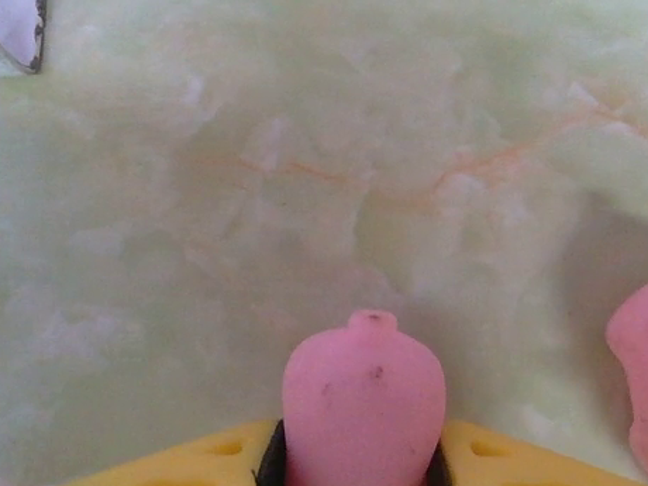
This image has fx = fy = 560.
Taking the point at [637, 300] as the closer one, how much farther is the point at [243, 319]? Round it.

about 0.02 m

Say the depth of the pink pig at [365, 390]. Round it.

about 0.08 m

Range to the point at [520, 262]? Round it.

about 0.11 m

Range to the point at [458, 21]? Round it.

about 0.12 m

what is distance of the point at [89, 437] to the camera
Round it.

about 0.10 m

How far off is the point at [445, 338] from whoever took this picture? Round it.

about 0.10 m

